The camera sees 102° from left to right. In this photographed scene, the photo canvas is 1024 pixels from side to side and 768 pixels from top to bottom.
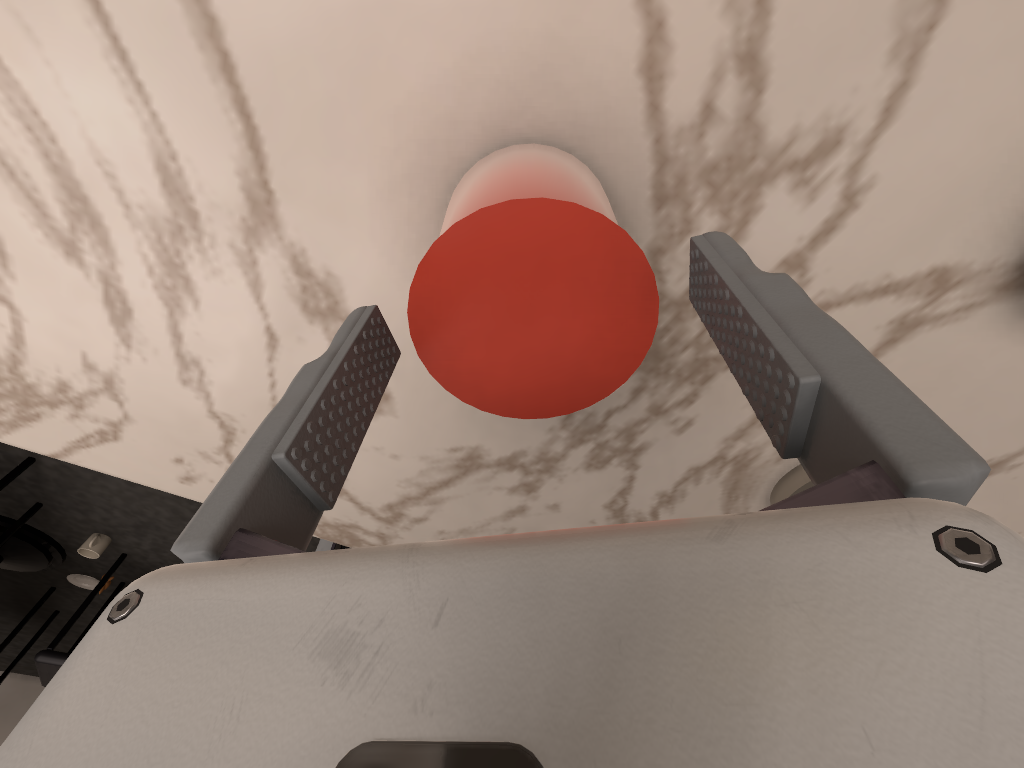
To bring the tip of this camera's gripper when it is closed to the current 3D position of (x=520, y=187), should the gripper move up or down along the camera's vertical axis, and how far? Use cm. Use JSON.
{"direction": "up", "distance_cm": 3.4}

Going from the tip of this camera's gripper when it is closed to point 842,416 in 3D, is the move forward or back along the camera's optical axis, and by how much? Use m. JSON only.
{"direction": "back", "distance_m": 0.075}

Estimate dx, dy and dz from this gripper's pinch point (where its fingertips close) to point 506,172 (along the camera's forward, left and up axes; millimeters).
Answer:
(4, 8, 46)

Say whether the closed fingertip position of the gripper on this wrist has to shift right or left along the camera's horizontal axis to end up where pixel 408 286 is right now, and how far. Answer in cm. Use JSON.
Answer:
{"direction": "left", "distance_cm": 6.1}

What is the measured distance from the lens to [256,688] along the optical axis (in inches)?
1.68

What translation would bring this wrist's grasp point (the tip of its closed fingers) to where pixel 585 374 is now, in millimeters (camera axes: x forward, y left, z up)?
(2, -20, -25)

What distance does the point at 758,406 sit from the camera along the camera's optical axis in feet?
0.309

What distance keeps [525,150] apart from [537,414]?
106 millimetres

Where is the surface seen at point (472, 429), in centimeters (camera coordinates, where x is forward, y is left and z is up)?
(28.8, 2.7, -3.1)

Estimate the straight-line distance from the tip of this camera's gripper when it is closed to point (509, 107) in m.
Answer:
0.091

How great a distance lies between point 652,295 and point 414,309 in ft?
0.241

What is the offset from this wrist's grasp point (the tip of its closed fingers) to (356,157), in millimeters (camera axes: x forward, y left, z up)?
(41, 75, 72)

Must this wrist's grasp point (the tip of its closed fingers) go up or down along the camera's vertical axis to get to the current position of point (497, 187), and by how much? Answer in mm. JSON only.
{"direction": "up", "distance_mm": 36}

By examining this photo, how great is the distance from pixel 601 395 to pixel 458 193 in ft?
0.320

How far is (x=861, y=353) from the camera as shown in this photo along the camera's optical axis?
0.073 m

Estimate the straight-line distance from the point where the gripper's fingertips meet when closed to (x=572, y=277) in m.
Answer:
0.023

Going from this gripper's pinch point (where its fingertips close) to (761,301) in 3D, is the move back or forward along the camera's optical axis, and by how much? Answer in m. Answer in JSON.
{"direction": "back", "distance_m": 0.051}

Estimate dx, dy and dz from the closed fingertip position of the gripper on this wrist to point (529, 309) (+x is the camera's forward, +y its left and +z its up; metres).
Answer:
(-0.013, 0.000, -0.005)

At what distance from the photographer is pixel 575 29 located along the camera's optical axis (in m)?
0.157

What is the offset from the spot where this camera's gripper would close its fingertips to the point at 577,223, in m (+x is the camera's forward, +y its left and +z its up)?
(-0.030, -0.012, 0.016)
